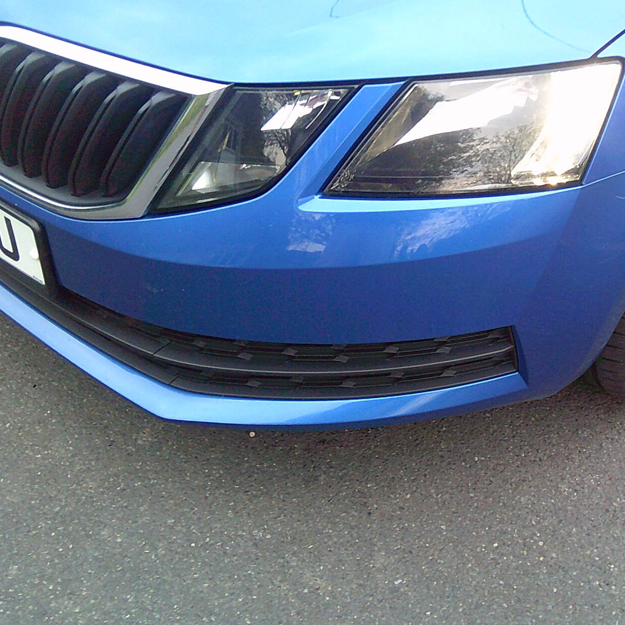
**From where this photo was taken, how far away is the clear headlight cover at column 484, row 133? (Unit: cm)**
161.5 centimeters

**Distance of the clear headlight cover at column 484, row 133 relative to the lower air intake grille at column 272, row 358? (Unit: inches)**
17.3 inches

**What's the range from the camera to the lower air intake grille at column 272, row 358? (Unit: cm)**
175.3 centimeters

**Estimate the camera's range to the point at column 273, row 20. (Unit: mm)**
1629 millimeters

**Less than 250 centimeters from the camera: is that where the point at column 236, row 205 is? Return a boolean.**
True

